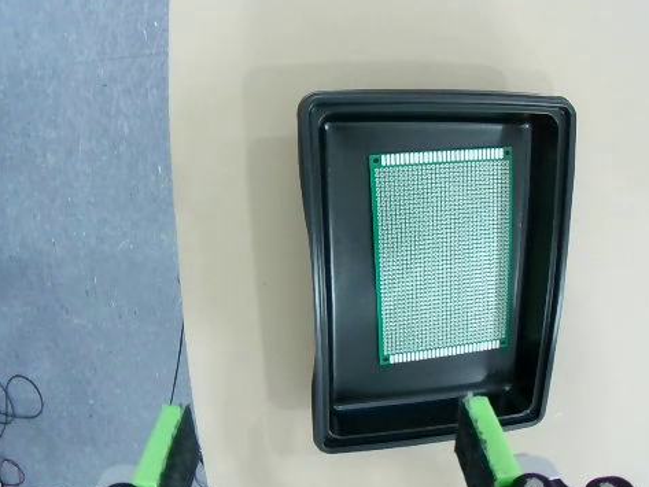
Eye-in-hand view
For this image, is the camera closer to the spot at pixel 41,69 or not, when compared with the BCB at 443,257?
(a) No
(b) Yes
Answer:
(a) No
How far off is the spot at pixel 537,286 from whoever took this picture?
(a) 16.7 centimetres
(b) 26.0 centimetres
Answer:
(b) 26.0 centimetres
How far is the spot at pixel 445,211 from me, looking through this camera?
(a) 26.0 centimetres
(b) 12.5 centimetres
Answer:
(a) 26.0 centimetres
